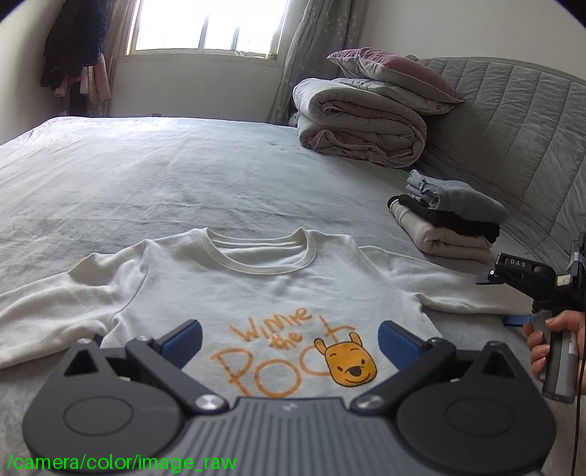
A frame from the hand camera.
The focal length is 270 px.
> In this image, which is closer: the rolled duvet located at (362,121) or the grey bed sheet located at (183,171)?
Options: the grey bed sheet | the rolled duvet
the grey bed sheet
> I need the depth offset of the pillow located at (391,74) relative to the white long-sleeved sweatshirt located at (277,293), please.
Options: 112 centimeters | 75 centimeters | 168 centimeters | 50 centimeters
50 centimeters
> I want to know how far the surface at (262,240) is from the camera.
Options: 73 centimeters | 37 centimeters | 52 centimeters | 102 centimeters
37 centimeters
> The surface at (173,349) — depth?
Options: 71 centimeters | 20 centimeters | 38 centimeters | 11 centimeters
11 centimeters
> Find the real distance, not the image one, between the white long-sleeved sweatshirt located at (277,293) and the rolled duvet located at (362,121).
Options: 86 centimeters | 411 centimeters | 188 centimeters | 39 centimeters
86 centimeters
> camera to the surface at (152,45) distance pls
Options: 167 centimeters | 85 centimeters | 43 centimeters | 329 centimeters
167 centimeters
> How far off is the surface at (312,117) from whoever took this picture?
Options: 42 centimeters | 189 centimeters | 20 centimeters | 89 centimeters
89 centimeters
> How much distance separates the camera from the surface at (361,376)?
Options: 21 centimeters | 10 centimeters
21 centimeters
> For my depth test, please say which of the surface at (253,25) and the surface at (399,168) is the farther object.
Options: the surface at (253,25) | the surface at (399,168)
the surface at (253,25)
